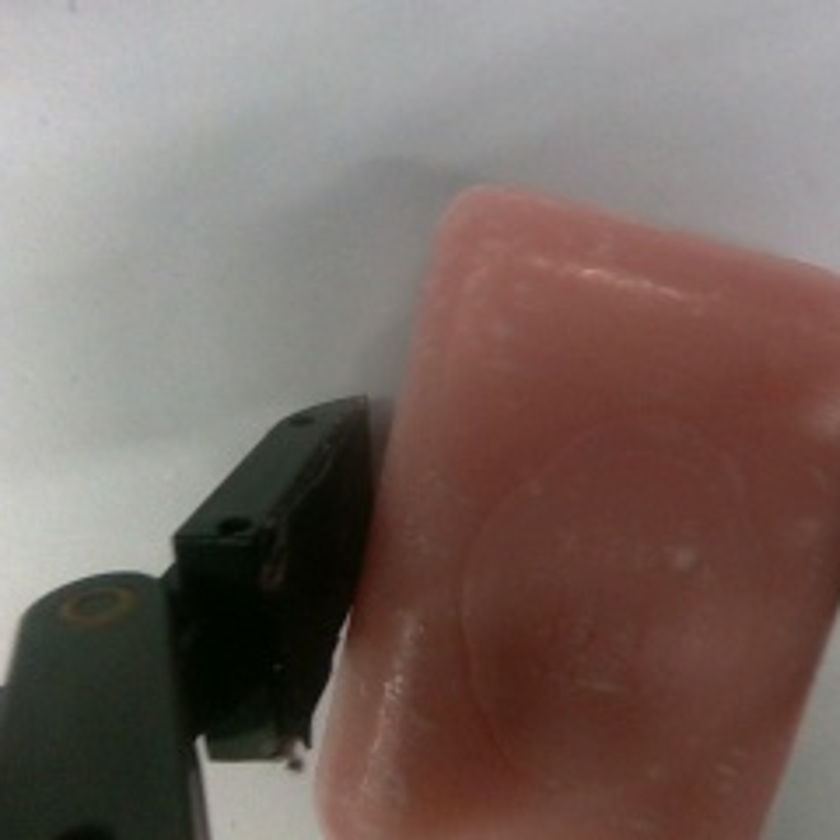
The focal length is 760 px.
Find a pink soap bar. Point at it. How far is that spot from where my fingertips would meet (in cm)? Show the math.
Where the fingertips would meet: at (587, 463), depth: about 11.2 cm
Pink soap bar: at (656, 397), depth: about 7.3 cm
Forward = object depth - fingertip depth = 7.3 - 11.2 = -3.9 cm
Right of the fingertips: about 0.3 cm
Down from the fingertips: about -0.9 cm
Straight-line distance = sqrt(forward^2 + right^2 + down^2) = sqrt((-3.9)^2 + 0.3^2 + (-0.9)^2) = 4.0 cm
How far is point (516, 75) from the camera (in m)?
0.10
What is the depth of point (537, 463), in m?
0.07
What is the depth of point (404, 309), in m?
0.10
